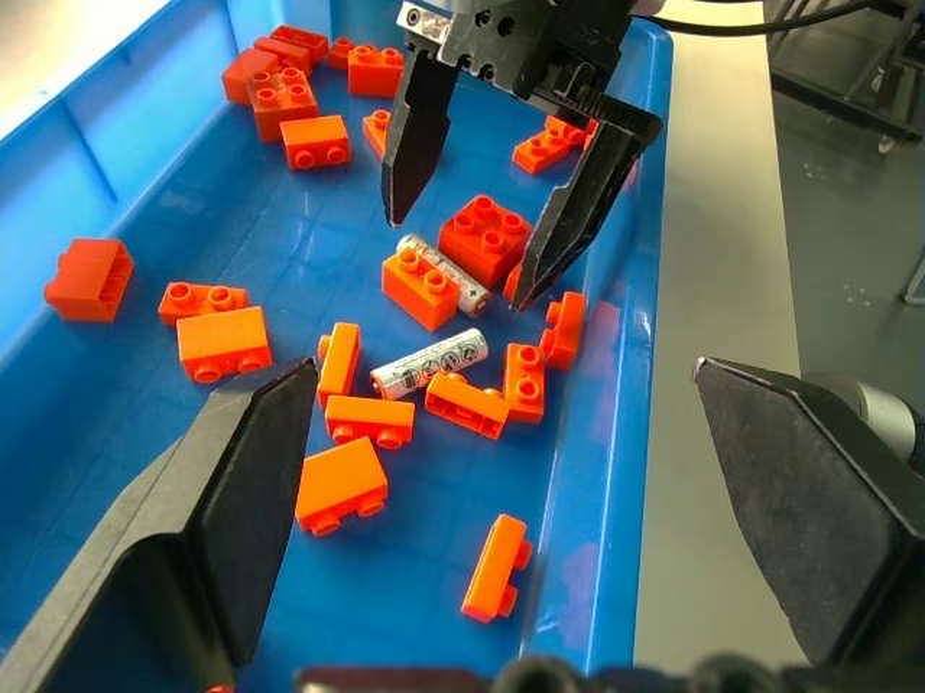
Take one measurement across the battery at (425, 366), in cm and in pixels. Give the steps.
Real size ≈ 4.5 cm
Edges: (375, 388), (485, 341)
Size in the image = √((485 - 375)² + (388 - 341)²) = 120 px
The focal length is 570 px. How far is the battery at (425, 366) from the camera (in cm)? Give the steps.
Distance = focal length · real size / size in the image = 570 · 4.5 / 120 = 21.4 cm
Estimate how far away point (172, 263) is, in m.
0.23
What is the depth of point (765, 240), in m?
0.29
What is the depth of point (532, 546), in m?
0.19
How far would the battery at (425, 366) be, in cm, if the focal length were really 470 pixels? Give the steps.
Distance = focal length · real size / size in the image = 470 · 4.5 / 120 = 17.6 cm
